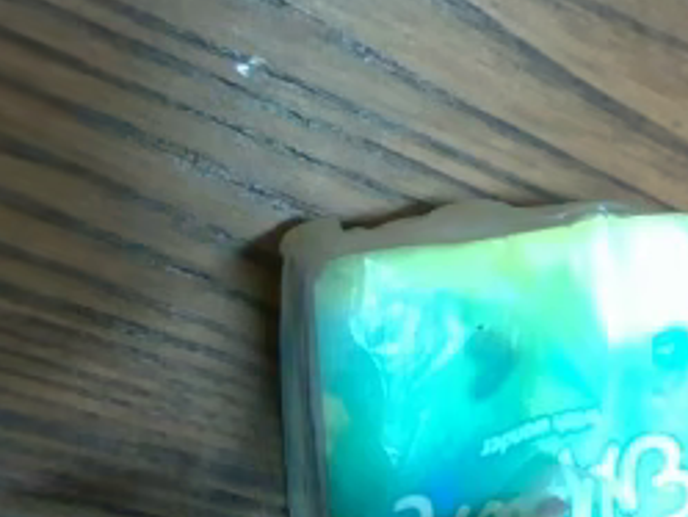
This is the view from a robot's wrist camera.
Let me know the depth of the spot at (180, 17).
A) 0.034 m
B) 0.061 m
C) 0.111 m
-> C
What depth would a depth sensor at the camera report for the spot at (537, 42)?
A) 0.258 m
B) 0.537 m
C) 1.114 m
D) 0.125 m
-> D
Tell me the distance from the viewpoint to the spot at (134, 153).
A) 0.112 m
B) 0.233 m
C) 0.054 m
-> A
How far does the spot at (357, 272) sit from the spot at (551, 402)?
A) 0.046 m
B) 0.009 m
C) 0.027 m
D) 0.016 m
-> C
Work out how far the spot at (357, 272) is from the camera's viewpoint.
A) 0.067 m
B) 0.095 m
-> B
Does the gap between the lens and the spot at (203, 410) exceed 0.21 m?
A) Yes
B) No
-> B
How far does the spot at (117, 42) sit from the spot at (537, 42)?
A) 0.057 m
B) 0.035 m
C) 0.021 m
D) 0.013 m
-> A
